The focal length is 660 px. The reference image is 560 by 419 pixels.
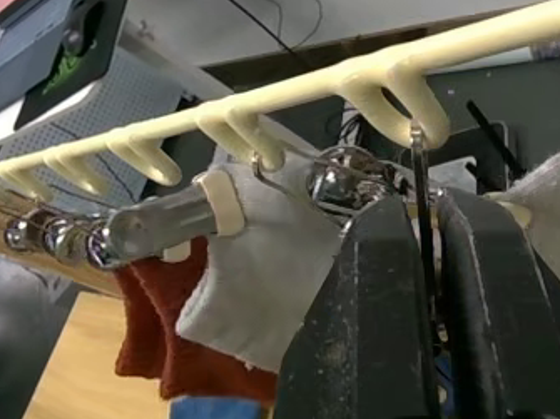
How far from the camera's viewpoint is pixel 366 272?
7.6 centimetres

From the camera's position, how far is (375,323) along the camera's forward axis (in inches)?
2.71

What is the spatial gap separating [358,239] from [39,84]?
1.20 metres

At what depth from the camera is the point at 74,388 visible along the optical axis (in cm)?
69.8

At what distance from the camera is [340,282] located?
0.251 ft

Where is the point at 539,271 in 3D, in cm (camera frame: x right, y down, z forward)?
(3.0, 0.7, 7.4)

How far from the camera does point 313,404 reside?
6.6 cm

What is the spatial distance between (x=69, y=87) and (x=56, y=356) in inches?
19.74

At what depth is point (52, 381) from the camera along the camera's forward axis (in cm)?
72.9

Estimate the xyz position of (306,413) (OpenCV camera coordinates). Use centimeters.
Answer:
(0.3, 1.9, 6.5)

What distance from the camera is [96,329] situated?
0.71 meters

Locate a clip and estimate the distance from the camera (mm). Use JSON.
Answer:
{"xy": [422, 186], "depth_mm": 101}

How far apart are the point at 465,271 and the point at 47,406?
0.71 meters

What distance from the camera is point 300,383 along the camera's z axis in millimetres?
68
